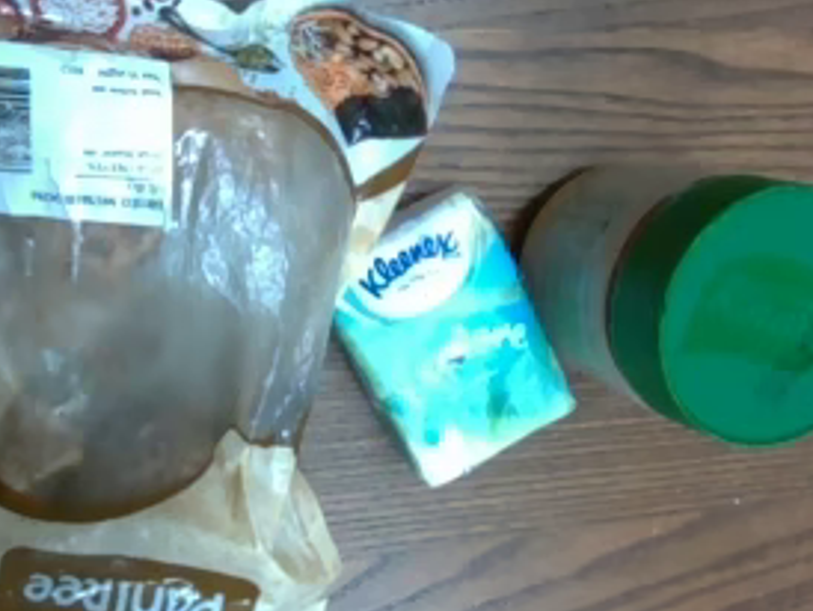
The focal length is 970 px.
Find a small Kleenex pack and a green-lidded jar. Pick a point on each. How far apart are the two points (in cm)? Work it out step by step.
Small Kleenex pack: pixel (434, 318), depth ≈ 27.4 cm
Green-lidded jar: pixel (713, 289), depth ≈ 22.9 cm
Gap across the image ≈ 6.2 cm
Depth gap = 27.4 - 22.9 = 4.5 cm
Total distance = √(gap across the image² + depth gap²) = √(6.2² + 4.5²) = 7.7 cm
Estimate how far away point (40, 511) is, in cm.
24.8
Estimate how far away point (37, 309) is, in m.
0.25
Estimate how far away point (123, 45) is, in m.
0.22
